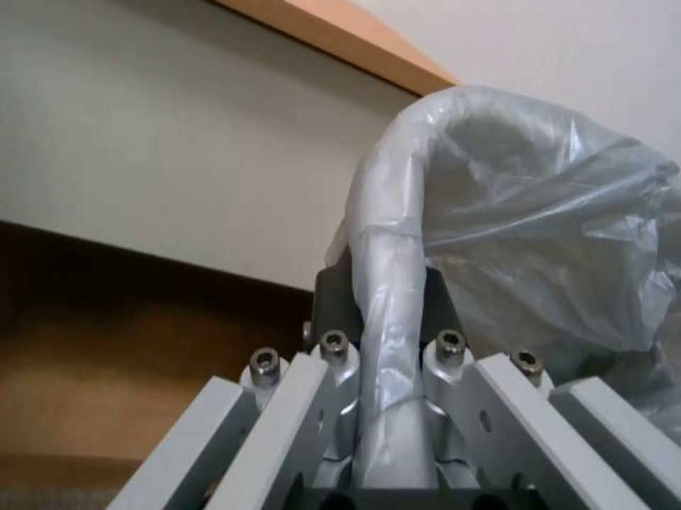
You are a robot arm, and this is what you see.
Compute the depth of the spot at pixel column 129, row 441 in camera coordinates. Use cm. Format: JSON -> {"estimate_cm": 37.9}
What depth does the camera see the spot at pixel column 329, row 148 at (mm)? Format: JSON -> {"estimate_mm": 240}
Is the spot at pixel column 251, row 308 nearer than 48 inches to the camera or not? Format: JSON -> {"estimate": true}
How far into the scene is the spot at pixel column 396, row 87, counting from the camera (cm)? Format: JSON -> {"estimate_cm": 22.1}
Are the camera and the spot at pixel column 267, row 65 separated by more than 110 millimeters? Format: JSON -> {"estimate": true}
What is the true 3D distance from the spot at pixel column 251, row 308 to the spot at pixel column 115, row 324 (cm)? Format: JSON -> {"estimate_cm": 19.1}
